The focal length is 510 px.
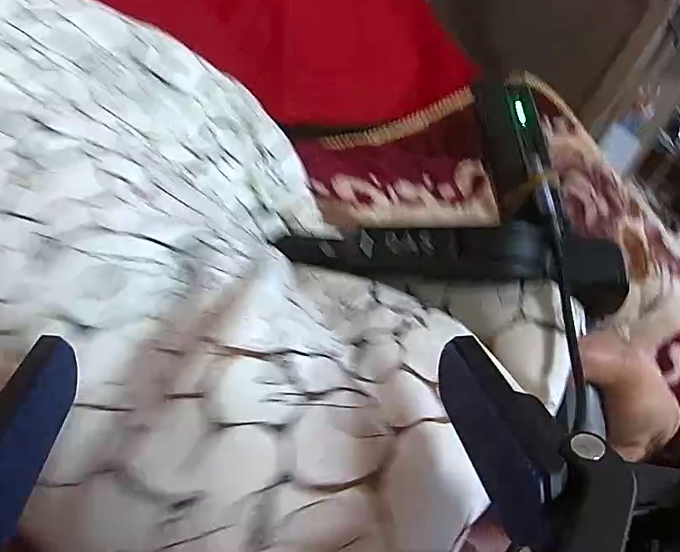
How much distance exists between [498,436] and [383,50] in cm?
51.7

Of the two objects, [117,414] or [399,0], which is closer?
[117,414]

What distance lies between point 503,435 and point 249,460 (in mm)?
62

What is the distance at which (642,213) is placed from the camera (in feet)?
1.92

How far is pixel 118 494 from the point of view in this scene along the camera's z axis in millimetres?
106

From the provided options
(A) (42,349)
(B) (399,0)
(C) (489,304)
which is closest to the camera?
(A) (42,349)

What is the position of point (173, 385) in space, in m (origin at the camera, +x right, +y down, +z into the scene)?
(-0.041, 0.028, 0.122)

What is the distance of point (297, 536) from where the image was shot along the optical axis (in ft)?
0.37

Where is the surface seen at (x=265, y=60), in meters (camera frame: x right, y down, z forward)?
(-0.062, -0.189, 0.419)

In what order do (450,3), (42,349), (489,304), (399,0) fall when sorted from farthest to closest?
(450,3) → (399,0) → (489,304) → (42,349)

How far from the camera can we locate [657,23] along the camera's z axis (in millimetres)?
653

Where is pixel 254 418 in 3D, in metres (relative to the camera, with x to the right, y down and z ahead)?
(-0.021, 0.037, 0.127)

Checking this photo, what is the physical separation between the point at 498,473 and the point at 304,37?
44.2cm

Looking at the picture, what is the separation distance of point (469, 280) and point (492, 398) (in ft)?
0.37

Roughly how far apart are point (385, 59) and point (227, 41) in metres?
0.21

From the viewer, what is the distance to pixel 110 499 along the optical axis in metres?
0.10

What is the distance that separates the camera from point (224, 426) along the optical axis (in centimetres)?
12.2

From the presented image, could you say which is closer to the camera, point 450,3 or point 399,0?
point 399,0

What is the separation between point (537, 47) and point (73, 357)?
91.5cm

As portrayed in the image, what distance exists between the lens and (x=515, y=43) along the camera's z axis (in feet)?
2.69

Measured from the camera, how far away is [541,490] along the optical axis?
0.08 meters

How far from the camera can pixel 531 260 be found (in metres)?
0.20

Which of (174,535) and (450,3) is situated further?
(450,3)
